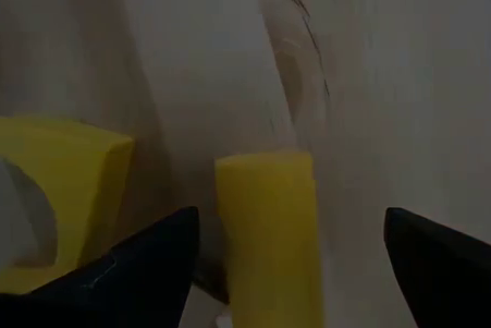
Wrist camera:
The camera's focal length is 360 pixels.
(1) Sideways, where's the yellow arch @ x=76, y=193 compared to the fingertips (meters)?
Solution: left 0.056 m
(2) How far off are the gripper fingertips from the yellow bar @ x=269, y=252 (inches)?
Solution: 0.6 in
